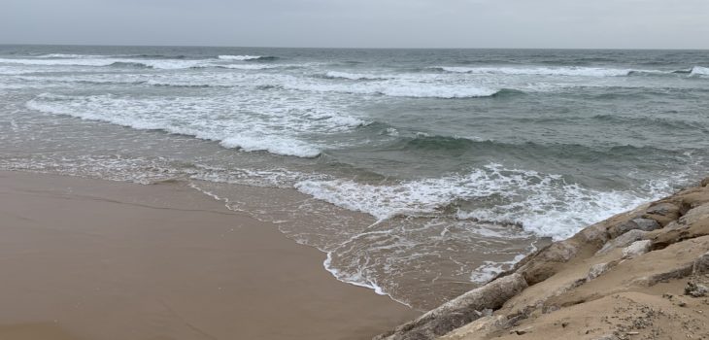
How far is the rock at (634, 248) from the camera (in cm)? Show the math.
Opposite edges: (622, 253), (651, 243)
Real size ≈ 26.2 cm
Size in the image = √((651 - 622)² + (253 - 243)²) = 31 px
Focal length ≈ 470 px
Depth = focal length · real size / size in the image = 470 · 26.2 / 31 = 397.2 cm
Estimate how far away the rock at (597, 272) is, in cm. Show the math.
Opposite edges: (586, 276), (608, 265)
Real size ≈ 19.6 cm
Size in the image = √((608 - 586)² + (276 - 265)²) = 25 px
Depth = focal length · real size / size in the image = 470 · 19.6 / 25 = 368.5 cm
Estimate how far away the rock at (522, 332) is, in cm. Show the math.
Opposite edges: (511, 332), (531, 328)
Real size ≈ 12.7 cm
Size in the image = √((531 - 511)² + (332 - 328)²) = 20 px
Depth = focal length · real size / size in the image = 470 · 12.7 / 20 = 298.4 cm
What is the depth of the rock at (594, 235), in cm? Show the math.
Opposite edges: (576, 235), (608, 235)
Real size ≈ 33.9 cm
Size in the image = 608 - 576 = 32 px
Depth = focal length · real size / size in the image = 470 · 33.9 / 32 = 497.9 cm
